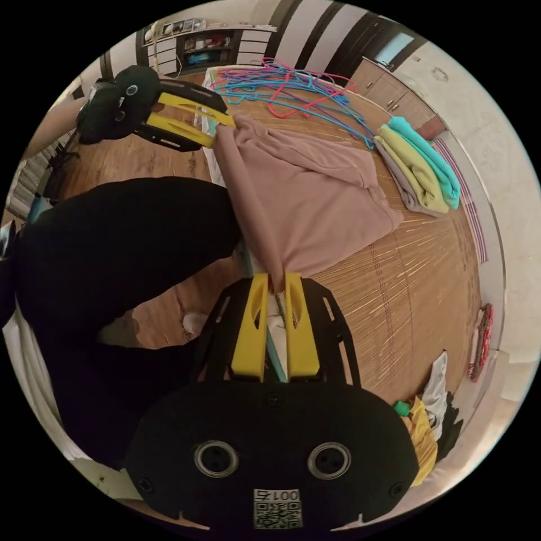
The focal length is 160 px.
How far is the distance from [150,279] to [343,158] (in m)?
0.334

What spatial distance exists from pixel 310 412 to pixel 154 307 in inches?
32.55

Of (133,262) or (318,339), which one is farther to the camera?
(133,262)

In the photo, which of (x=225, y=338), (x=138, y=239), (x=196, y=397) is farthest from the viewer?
(x=138, y=239)

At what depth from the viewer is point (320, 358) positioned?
2.44 inches

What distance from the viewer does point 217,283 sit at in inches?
28.00

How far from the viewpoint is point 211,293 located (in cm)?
70.1

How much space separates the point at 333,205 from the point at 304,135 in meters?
0.144

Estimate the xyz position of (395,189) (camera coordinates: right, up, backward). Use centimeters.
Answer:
(30.7, 21.3, -28.8)

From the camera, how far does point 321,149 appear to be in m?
0.203

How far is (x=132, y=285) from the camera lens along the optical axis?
0.459ft

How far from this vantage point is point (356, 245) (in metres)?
0.206

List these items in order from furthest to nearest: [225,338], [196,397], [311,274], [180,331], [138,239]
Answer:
[180,331] > [311,274] > [138,239] > [225,338] > [196,397]

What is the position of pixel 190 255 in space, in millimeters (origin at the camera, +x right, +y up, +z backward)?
(-99, 24, -176)

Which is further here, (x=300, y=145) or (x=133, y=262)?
(x=300, y=145)

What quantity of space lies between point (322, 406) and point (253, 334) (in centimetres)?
4.4

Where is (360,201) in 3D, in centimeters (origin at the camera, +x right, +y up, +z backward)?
(14.4, 12.2, -22.1)

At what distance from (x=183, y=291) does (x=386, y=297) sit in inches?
29.67

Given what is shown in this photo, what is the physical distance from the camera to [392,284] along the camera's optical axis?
0.784 feet

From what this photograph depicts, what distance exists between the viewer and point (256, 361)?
62mm

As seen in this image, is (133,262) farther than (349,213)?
No

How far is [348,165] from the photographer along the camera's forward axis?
0.206 m

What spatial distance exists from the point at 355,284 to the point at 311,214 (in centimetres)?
11.6
